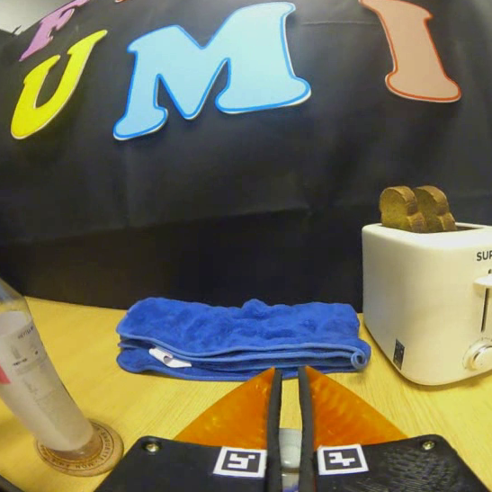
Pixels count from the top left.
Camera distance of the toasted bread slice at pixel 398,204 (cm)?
30.2
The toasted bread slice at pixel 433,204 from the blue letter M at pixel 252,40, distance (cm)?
43.4
